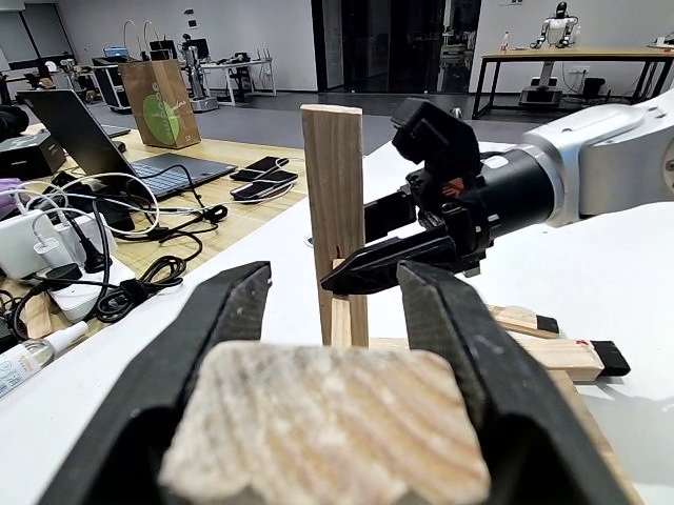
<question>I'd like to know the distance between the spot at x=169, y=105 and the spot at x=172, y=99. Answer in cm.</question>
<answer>About 2.3 centimetres</answer>
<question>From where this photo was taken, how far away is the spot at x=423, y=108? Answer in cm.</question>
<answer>About 15.8 centimetres</answer>
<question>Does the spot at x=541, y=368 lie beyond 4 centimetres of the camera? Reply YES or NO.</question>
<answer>YES</answer>
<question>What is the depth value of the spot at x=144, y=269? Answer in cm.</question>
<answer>About 46.2 centimetres</answer>
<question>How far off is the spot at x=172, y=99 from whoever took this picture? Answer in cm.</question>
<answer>About 104.1 centimetres</answer>
